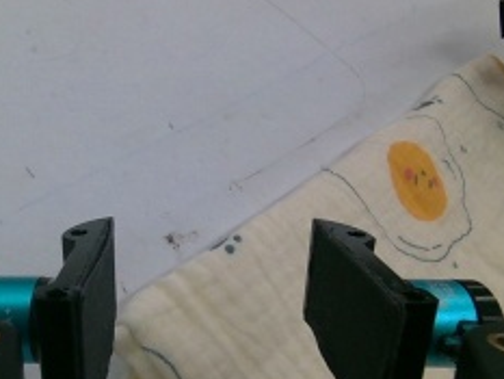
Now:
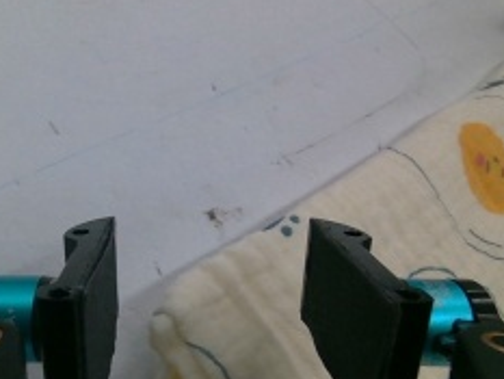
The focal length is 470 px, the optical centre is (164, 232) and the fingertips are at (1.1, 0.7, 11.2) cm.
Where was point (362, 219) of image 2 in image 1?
[297, 233]
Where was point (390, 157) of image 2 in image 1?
[325, 177]
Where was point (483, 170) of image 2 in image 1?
[412, 182]
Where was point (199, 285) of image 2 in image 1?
[153, 299]
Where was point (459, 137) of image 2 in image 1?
[388, 156]
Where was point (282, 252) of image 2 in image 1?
[226, 267]
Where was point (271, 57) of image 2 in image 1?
[223, 94]
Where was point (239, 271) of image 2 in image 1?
[187, 286]
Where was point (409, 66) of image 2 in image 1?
[351, 92]
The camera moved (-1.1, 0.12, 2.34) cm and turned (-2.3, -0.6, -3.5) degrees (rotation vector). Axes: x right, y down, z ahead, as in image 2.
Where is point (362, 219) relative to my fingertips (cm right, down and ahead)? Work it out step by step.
Same point in image 1: (297, 233)
Lens distortion: small
Without the rotation = (297, 233) rotated by (2.3, 0.6, 3.5) degrees = (303, 222)
Shift in x = 303 - 362 = -59 px
Pixels from centre = 303 - 164 = 139 px
Depth = (focal length · move right - pixels from centre · move ahead) / shift = (470 · (-1.1) - 139 · 2.34) / (-59) = (-517 - 325.26) / (-59) = -842.26 / (-59) = 14.3 cm
Right of the camera = (x - centre x) · depth / focal length = (362 - 164) · 14.3 / 470 = 6.0 cm
Down from the camera = (y - centre y) · depth / focal length = (219 - 232) · 14.3 / 470 = -0.4 cm
Offset = (right, down, depth) - fingertips = (6.0, -0.4, 14.3) - (1.1, 0.7, 11.2) = (4.9, -1.1, 3.1) cm
Would closing now pinch that exact spot? no
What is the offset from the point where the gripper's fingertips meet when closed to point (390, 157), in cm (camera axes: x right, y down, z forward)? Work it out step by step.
Same point in image 1: (325, 177)
Lens distortion: small
Without the rotation = (325, 177) rotated by (2.3, 0.6, 3.5) degrees = (335, 168)
Shift in x = 335 - 390 = -55 px
Pixels from centre = 335 - 164 = 171 px
Depth = (focal length · move right - pixels from centre · move ahead) / shift = (470 · (-1.1) - 171 · 2.34) / (-55) = (-517 - 400.14) / (-55) = -917.14 / (-55) = 16.7 cm
Right of the camera = (x - centre x) · depth / focal length = (390 - 164) · 16.7 / 470 = 8.0 cm
Down from the camera = (y - centre y) · depth / focal length = (157 - 232) · 16.7 / 470 = -2.7 cm
Offset = (right, down, depth) - fingertips = (8.0, -2.7, 16.7) - (1.1, 0.7, 11.2) = (6.9, -3.4, 5.5) cm
Would closing now pinch that exact spot? no
